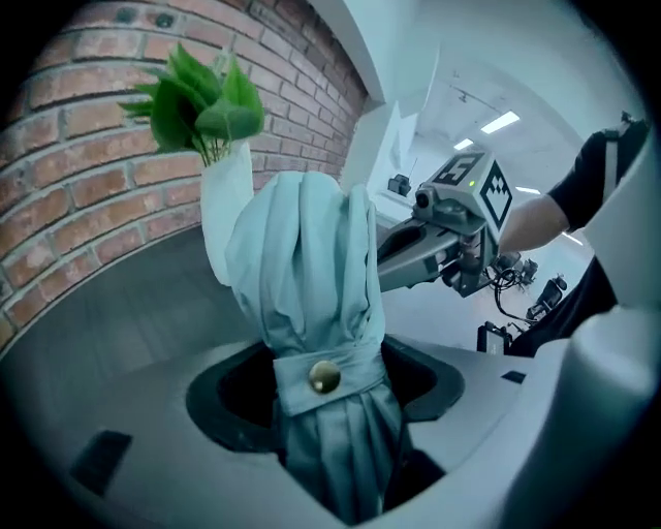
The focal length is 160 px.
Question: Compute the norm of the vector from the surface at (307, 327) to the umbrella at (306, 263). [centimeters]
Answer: 3.0

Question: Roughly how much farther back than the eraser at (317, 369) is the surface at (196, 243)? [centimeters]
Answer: Not in frame.

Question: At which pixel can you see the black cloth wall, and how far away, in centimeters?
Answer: Black cloth wall not visible.

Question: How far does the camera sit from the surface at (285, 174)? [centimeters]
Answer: 7.9

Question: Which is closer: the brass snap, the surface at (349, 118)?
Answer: brass snap

